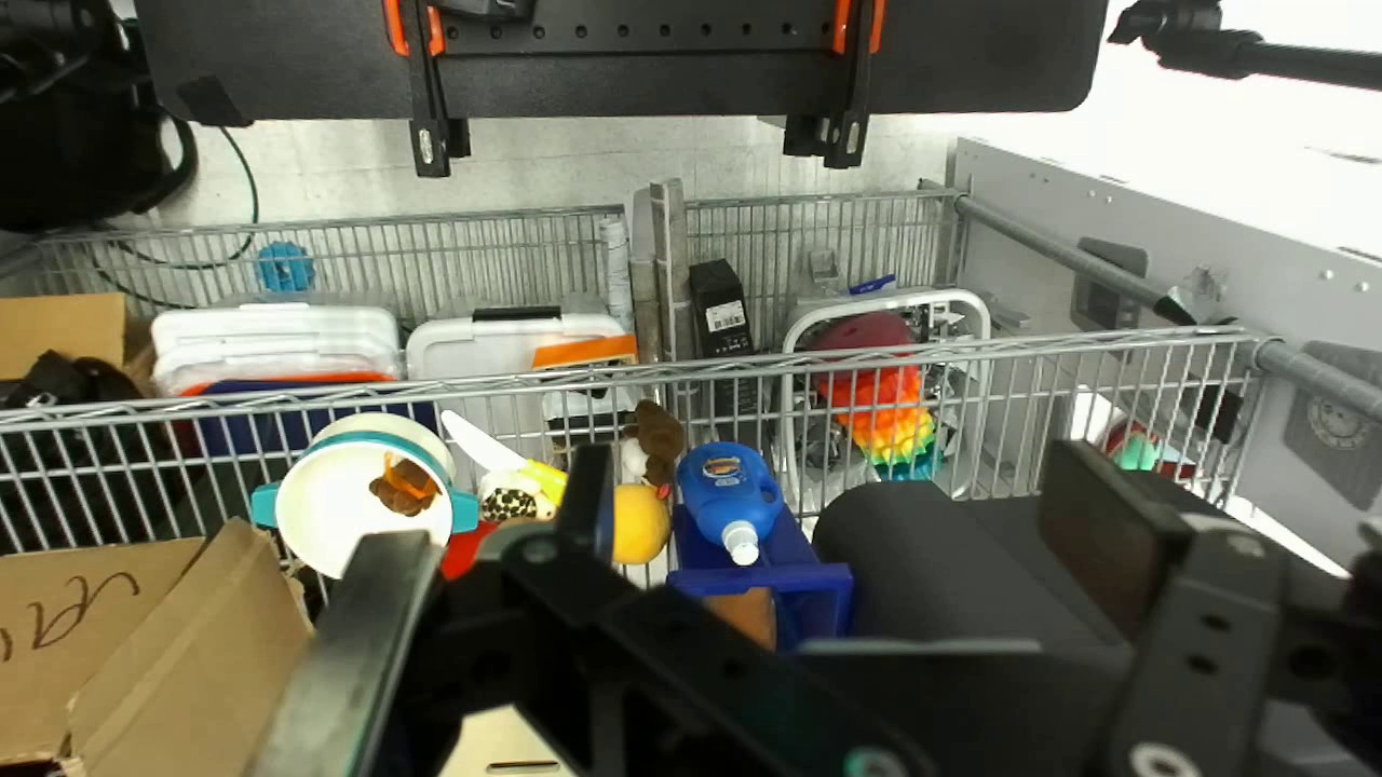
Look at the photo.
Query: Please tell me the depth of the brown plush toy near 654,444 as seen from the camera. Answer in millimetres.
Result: 622 mm.
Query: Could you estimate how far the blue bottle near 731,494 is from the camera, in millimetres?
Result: 596 mm.
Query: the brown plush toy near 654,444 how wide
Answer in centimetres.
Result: 5 cm.
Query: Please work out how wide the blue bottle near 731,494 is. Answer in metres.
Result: 0.07 m.
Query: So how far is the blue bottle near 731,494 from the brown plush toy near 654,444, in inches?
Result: 3 in.
